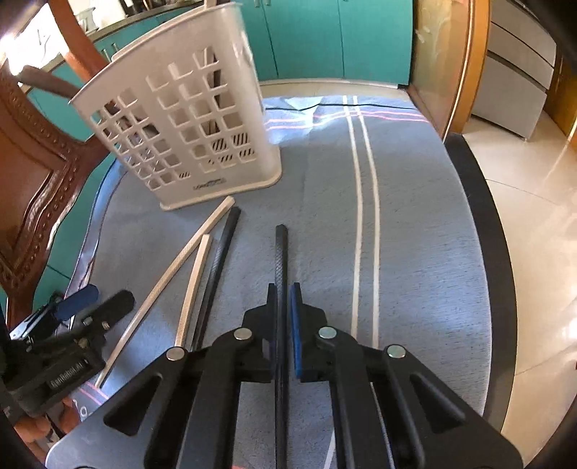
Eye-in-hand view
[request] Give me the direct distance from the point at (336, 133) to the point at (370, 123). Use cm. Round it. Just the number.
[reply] 4
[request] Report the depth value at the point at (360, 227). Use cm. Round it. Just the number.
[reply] 15
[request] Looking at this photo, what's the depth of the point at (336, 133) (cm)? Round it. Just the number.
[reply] 20
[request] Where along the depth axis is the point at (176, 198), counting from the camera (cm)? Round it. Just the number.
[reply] 20
